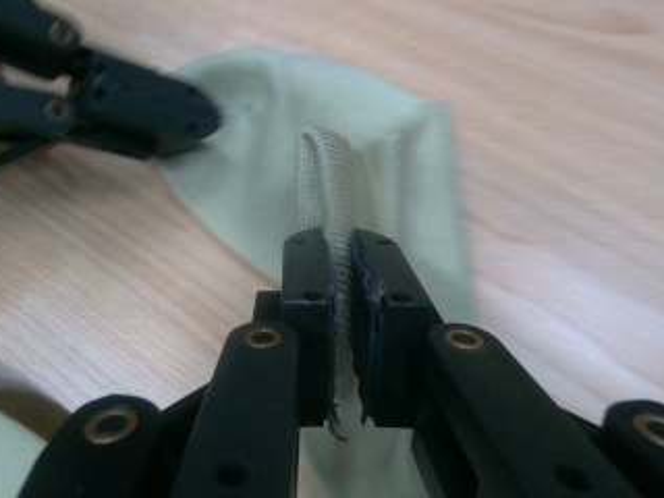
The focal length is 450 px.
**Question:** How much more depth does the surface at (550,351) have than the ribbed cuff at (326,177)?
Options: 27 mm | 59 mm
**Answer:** 27 mm

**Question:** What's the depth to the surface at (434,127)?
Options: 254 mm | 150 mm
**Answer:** 150 mm

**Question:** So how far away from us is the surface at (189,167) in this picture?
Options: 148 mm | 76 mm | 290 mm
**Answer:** 148 mm

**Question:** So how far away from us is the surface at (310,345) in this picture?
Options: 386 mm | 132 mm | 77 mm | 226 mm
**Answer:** 77 mm

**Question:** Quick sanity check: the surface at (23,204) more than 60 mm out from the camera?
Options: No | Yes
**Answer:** Yes

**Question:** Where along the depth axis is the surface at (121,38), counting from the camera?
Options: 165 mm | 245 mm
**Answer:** 165 mm

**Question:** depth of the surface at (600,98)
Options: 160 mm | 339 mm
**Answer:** 160 mm

